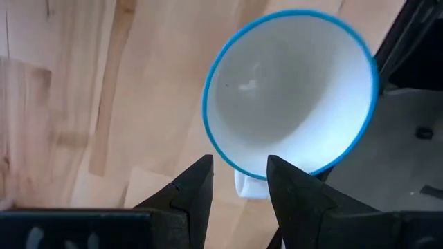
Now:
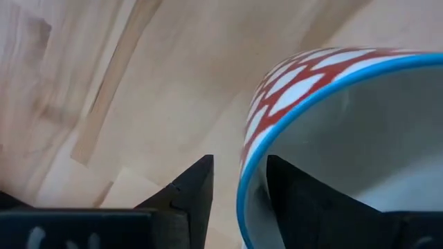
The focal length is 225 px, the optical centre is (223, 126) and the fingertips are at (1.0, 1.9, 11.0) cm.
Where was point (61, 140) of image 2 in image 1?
[78, 159]
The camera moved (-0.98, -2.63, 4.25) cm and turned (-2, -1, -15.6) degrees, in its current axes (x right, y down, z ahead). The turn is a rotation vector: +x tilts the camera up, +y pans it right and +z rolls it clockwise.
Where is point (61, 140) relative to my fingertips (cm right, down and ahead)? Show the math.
In image 1: (78, 159)
Lens distortion: small
Corrected for the turn = (78, 159) rotated by (2, 1, 15.6) degrees = (81, 112)
Parallax in y = 112 - 140 = -28 px
Pixels from centre = 112 - 126 = -14 px
Depth = (focal length · move down - pixels from centre · move ahead) / parallax = (225 · (-2.63) - (-14) · 4.25) / (-28) = (-591.75 - (-59.5)) / (-28) = -532.25 / (-28) = 19.0 cm
Right of the camera = (x - centre x) · depth / focal length = (61 - 223) · 19.0 / 225 = -13.7 cm
Down from the camera = (y - centre y) · depth / focal length = (140 - 126) · 19.0 / 225 = 1.2 cm
Offset = (right, down, depth) - fingertips = (-13.7, 1.2, 19.0) - (1.0, 1.9, 11.0) = (-14.7, -0.7, 8.0) cm
Would the fingertips close on that exact spot? no
